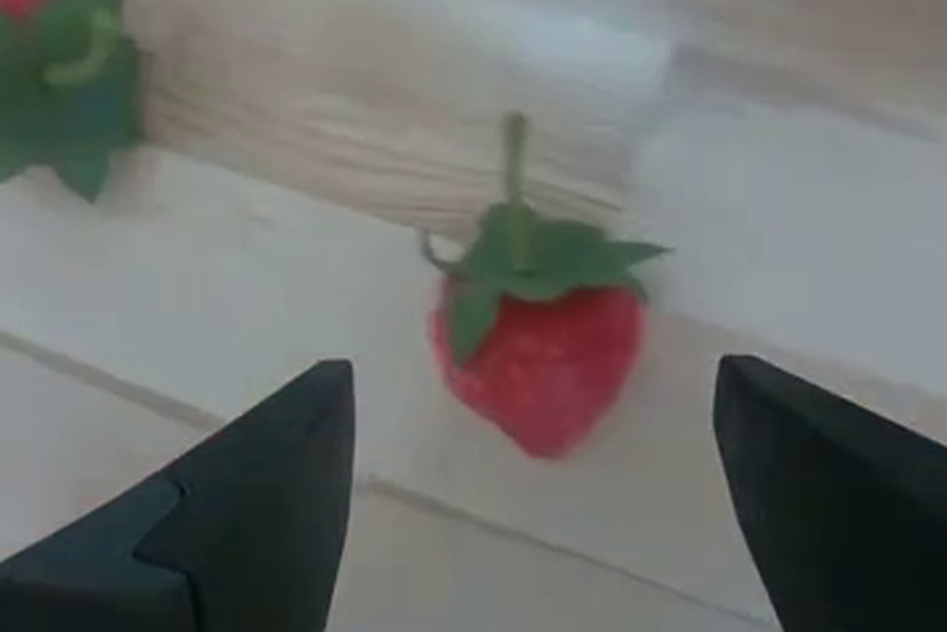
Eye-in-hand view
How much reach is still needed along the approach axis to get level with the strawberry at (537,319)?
Around 2.6 cm.
